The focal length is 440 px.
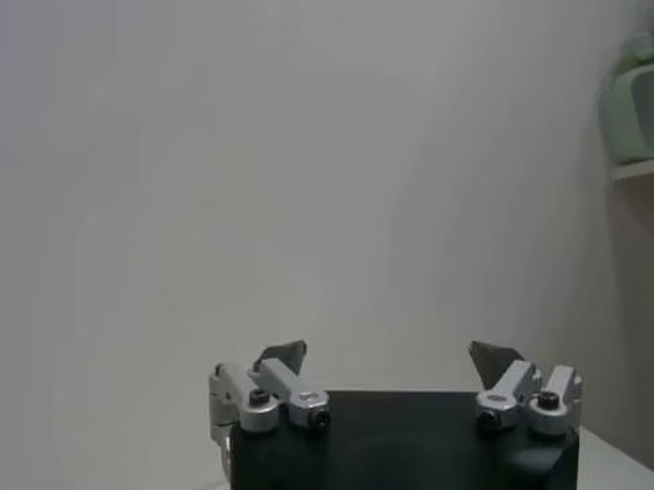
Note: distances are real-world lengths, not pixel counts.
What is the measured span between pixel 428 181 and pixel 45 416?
0.582 meters

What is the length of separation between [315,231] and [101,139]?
0.293 meters

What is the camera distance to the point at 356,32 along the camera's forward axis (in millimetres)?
608

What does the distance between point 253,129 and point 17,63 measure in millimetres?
293

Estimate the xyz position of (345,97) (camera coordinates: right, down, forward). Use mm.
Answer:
(27, -204, 605)

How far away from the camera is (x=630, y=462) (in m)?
0.401

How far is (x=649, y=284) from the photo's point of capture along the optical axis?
0.642 m

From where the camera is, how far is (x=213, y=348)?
1.913 ft

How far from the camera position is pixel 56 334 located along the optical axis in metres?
0.577

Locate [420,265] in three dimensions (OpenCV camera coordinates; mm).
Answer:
(134, 29, 613)

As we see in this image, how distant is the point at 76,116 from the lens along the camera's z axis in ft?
1.898

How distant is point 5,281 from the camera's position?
574 mm

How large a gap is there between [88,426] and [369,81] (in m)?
0.584

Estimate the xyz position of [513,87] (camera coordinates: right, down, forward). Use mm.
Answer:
(279, -236, 627)

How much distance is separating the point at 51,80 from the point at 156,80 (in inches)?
4.90

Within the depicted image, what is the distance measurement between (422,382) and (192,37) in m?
0.565

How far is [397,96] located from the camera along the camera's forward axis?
0.612 metres

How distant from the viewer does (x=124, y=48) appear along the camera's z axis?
0.583m
